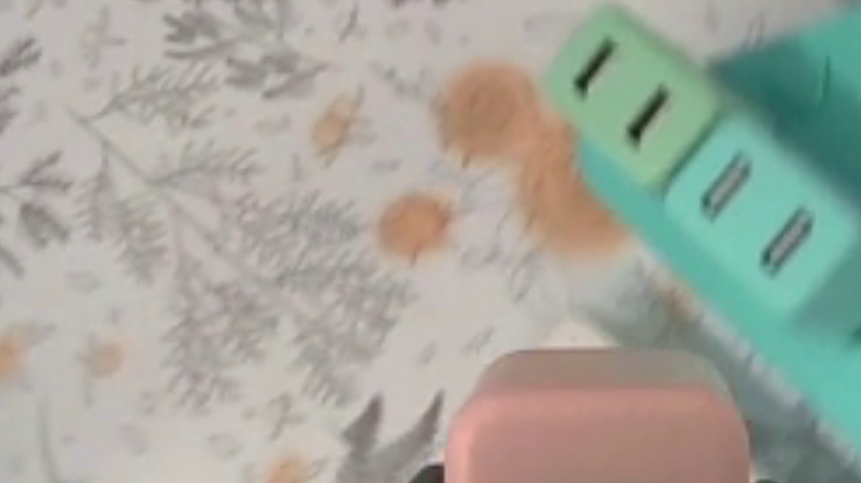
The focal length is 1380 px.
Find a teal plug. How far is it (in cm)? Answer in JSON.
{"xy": [635, 99], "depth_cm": 28.9}
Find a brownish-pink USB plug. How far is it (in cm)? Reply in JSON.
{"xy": [596, 460], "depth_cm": 11.8}
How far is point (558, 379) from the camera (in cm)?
12.2
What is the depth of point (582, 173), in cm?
34.9
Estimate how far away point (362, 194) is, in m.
0.404
